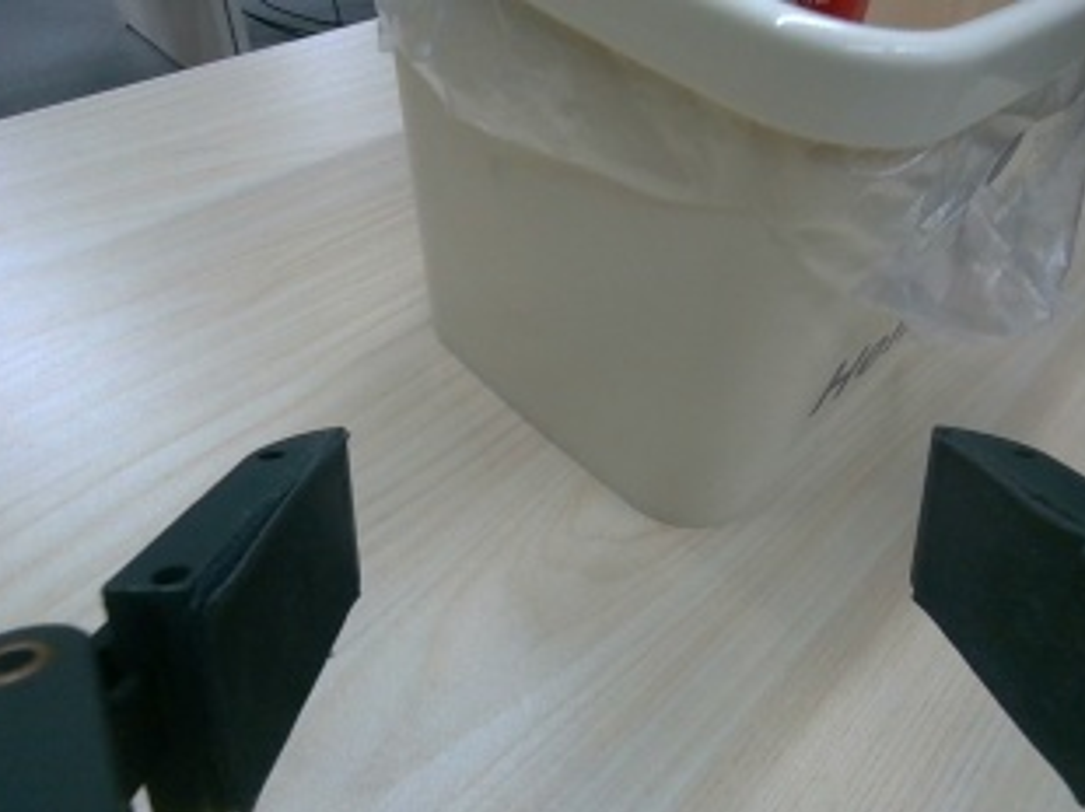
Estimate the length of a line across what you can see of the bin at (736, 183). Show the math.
Real span ≈ 18.3 cm
Edges: (425, 262), (1065, 262)
Span in the image = 1065 − 425 = 640 px
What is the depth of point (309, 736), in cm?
18.4
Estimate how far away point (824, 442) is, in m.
0.261
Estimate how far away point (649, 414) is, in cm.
20.7
